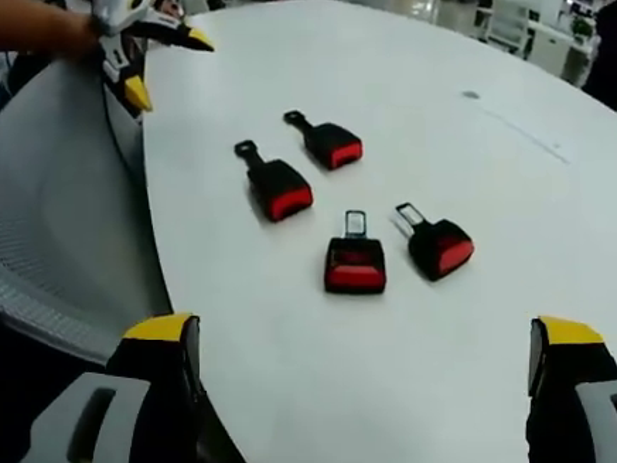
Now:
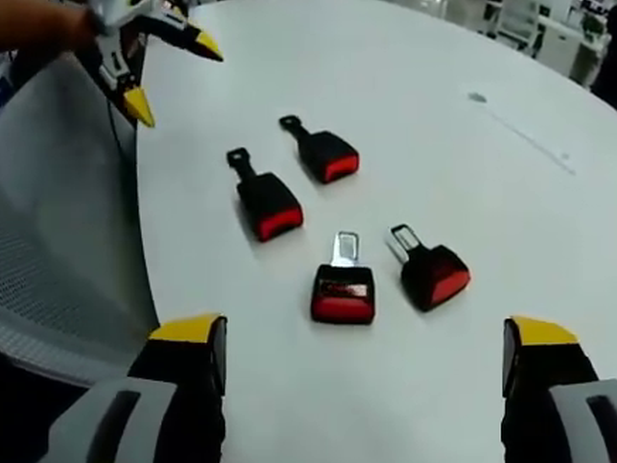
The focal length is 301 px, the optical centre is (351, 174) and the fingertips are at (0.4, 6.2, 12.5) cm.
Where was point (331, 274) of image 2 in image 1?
[342, 245]
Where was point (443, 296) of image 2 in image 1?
[450, 266]
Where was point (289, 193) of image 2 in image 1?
[298, 176]
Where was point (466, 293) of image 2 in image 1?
[471, 263]
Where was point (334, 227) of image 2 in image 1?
[342, 206]
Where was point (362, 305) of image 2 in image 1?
[375, 273]
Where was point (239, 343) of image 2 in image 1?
[254, 315]
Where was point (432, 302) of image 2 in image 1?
[440, 271]
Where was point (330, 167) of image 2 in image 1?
[335, 154]
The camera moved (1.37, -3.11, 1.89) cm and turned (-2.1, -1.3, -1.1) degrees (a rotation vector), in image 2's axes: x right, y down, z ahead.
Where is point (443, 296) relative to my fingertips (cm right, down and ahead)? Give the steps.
Same point in image 1: (450, 266)
Lens distortion: too large to triangulate
Depth by eye ≈ 23.8 cm
Right of the camera ≈ 8.1 cm
Down from the camera ≈ 10.6 cm
From the fingertips = (right, down, depth) - fingertips = (8.1, 10.6, 23.8) - (0.4, 6.2, 12.5) = (7.7, 4.4, 11.3) cm
Between the fingers? no
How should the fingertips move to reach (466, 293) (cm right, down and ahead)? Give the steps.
Same point in image 1: (471, 263)
Lens distortion: too large to triangulate
Depth by eye ≈ 25.6 cm
Right of the camera ≈ 11.0 cm
Down from the camera ≈ 11.4 cm
From the fingertips = (right, down, depth) - fingertips = (11.0, 11.4, 25.6) - (0.4, 6.2, 12.5) = (10.6, 5.2, 13.1) cm
Between the fingers? no
